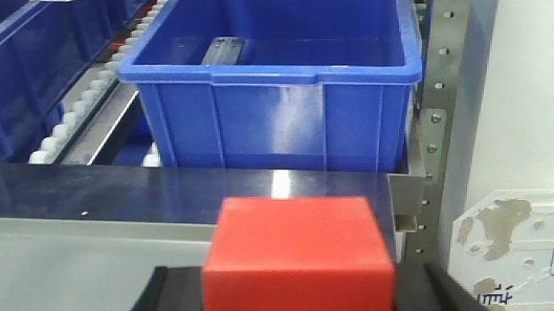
Current distance from fingertips to the grey tray? Answer: 0.434 m
how far from the red block are the gripper tips right now Answer: 0.029 m
